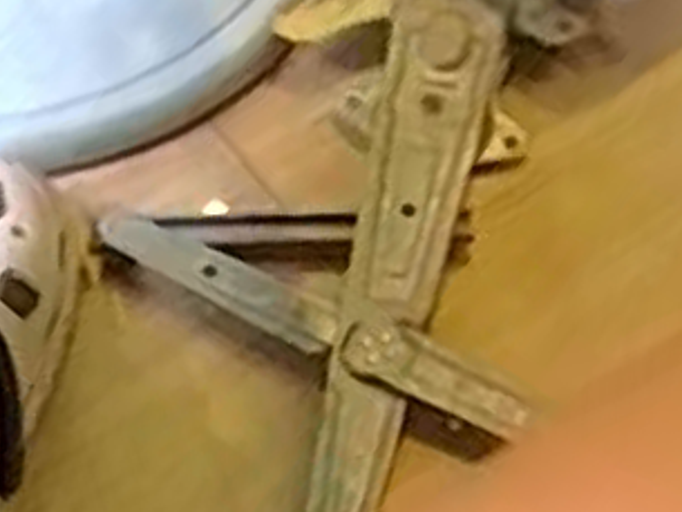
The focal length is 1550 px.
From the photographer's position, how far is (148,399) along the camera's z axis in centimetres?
73.6

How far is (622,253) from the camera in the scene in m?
0.800

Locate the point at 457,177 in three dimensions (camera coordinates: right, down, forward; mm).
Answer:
(60, -40, 793)

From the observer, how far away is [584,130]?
82.4cm

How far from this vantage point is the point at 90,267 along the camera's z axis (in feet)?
2.569

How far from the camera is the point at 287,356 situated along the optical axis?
0.754 metres

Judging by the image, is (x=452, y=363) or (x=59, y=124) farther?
(x=59, y=124)

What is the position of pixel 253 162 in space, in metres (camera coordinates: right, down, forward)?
(-0.046, -0.050, 0.824)

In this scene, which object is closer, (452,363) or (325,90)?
(452,363)

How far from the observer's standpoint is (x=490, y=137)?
0.827m

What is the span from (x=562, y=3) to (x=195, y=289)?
0.256m

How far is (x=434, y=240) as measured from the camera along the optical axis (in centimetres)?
77.1

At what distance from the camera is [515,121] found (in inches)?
32.61

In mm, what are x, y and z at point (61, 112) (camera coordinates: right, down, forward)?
(-146, -75, 813)

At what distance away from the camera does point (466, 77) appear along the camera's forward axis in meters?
0.820

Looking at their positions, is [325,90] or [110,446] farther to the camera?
[325,90]

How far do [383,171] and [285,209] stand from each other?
0.055m

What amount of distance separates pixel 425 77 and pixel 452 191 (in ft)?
0.235

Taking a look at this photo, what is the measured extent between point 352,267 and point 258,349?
0.064 meters

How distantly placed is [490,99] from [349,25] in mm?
89

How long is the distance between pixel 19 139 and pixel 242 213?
0.393 ft
